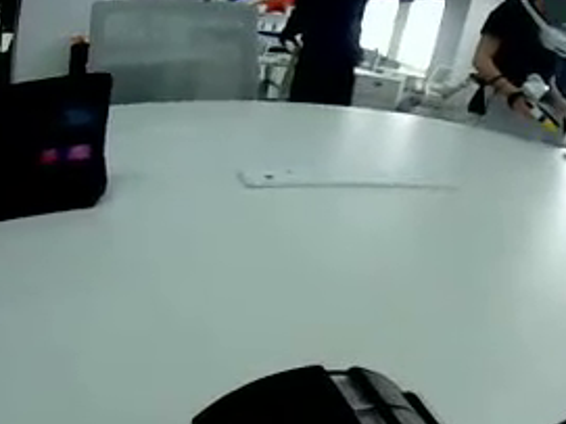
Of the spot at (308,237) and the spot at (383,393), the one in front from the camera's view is the spot at (383,393).
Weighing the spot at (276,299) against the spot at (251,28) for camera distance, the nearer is the spot at (276,299).
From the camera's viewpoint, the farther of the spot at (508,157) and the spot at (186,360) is the spot at (508,157).
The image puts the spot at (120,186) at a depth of 47 centimetres.
